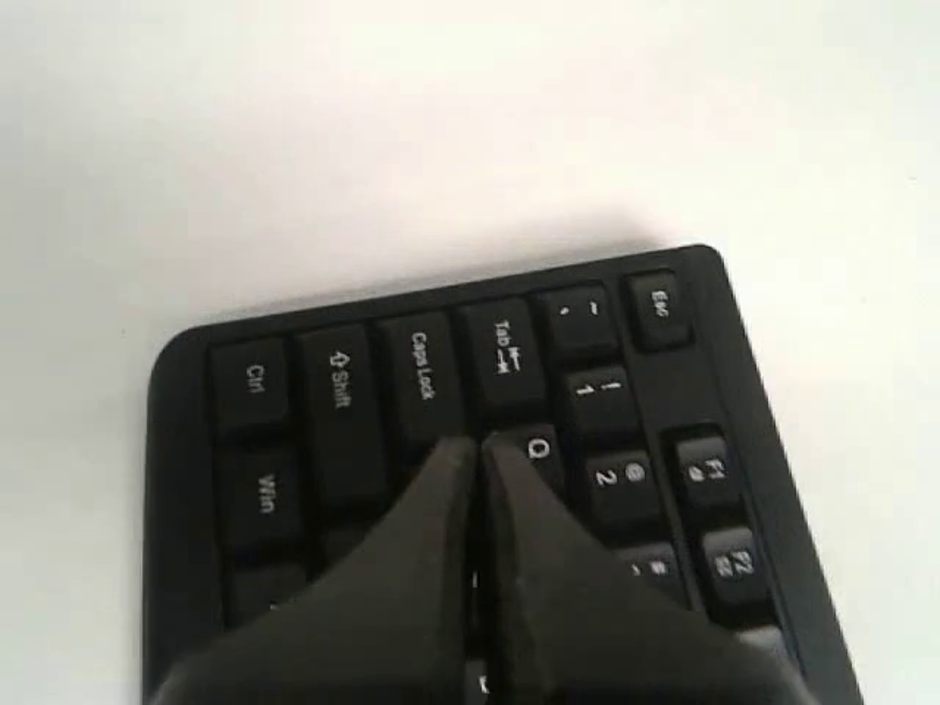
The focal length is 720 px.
| remaining fingertip advance to the keyboard seen at <340, 381> | 2.0 inches |
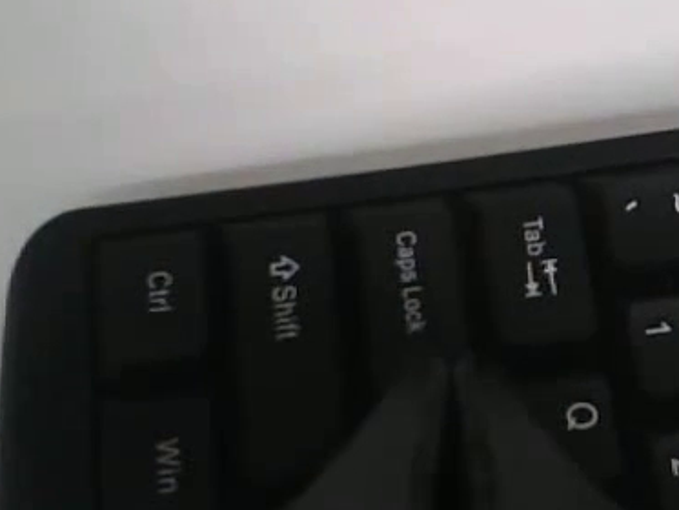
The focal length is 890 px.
| remaining fingertip advance to the keyboard seen at <678, 330> | 0.7 inches |
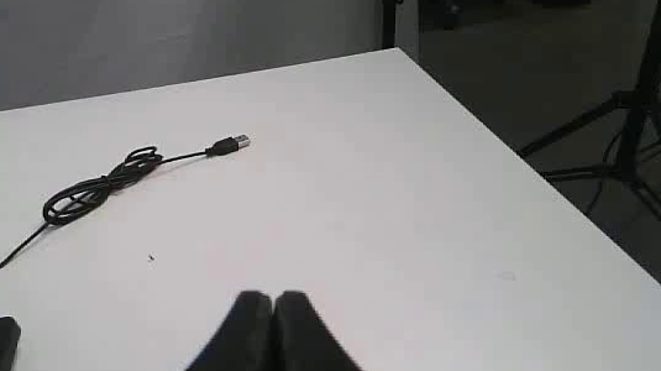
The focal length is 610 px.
| remaining fingertip advance to the USB plug seen at <231, 146> | 15.9 inches |
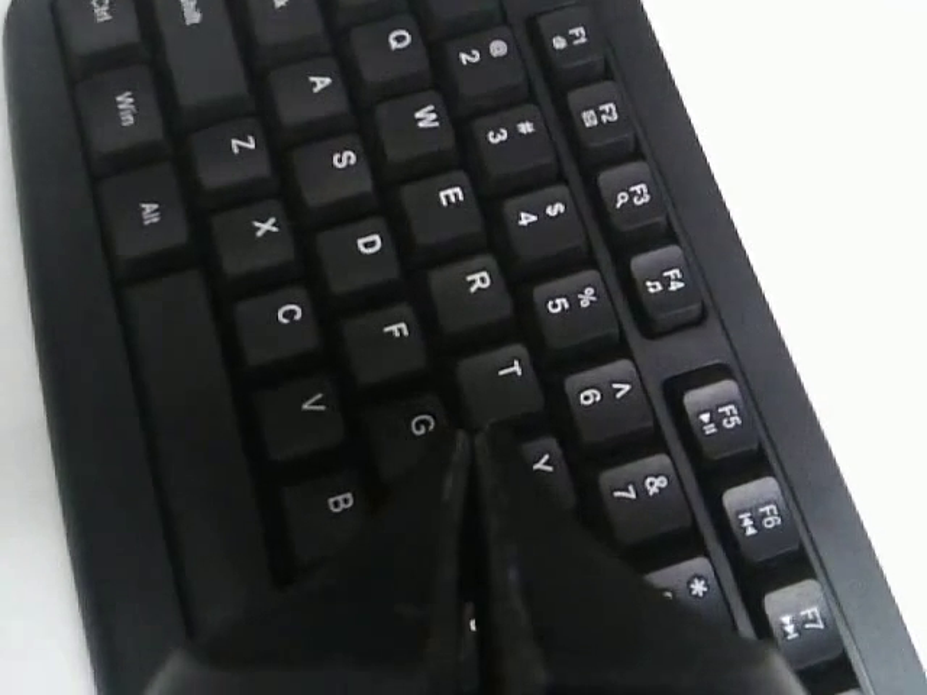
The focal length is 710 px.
| remaining fingertip advance to the keyboard seen at <362, 246> | 1.7 inches |
